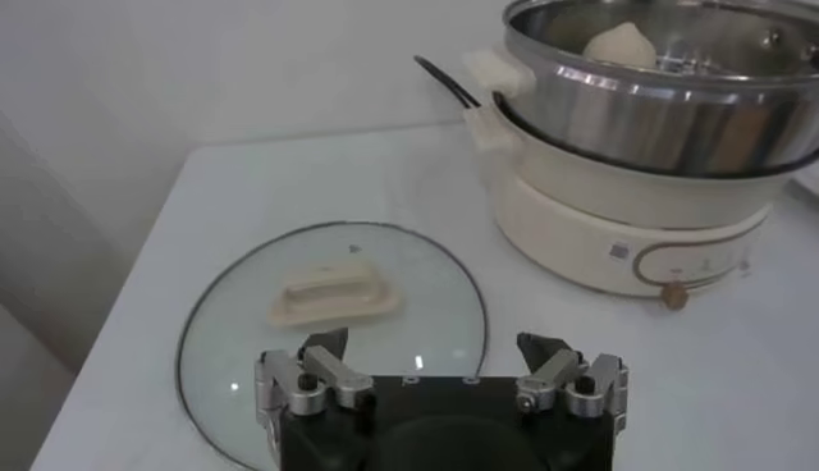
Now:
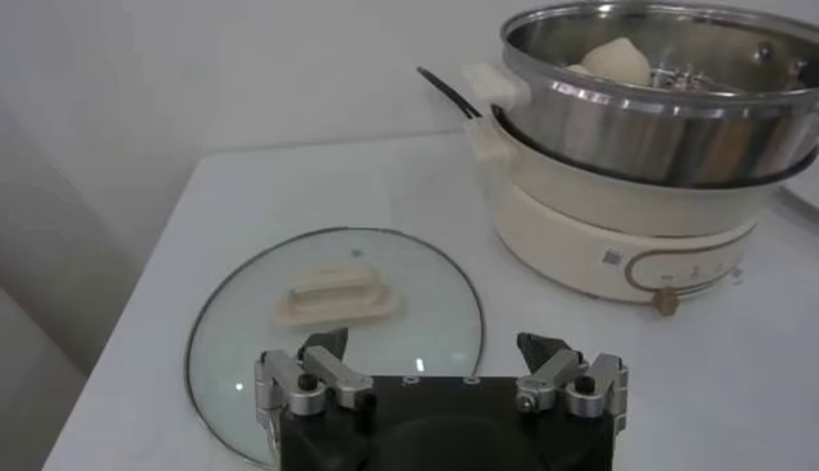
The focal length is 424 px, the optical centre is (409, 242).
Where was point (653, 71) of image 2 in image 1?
[659, 58]
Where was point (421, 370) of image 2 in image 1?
[420, 368]
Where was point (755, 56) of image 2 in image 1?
[765, 42]
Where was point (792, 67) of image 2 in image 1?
[804, 52]
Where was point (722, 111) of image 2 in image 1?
[735, 97]
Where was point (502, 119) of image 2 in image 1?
[504, 107]
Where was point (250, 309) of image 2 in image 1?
[243, 307]
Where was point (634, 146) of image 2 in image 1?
[643, 134]
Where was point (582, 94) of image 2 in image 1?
[589, 79]
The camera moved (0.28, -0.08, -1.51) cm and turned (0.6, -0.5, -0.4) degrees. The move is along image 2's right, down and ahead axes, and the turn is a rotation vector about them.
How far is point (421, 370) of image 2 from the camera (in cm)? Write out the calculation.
Same point in image 1: (420, 368)
Lens distortion: small
With the camera's turn undone = (420, 368) rotated by (-0.6, 0.5, 0.4) degrees = (423, 373)
Parallax in y = 373 - 370 = 3 px, too small to triangulate
Depth ≈ 36.6 cm
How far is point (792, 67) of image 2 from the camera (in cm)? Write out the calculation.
Same point in image 1: (804, 52)
Lens distortion: small
With the camera's turn undone = (804, 52) rotated by (-0.6, 0.5, 0.4) degrees = (810, 59)
Parallax in x = 810 - 792 = 18 px
Pixels from centre = 810 - 409 = 401 px
Depth = (focal length · move right - pixels from centre · move ahead) / parallax = (424 · 0.28 - 401 · (-1.51)) / 18 = (118.72 - (-605.51)) / 18 = 724.23 / 18 = 40.2 cm
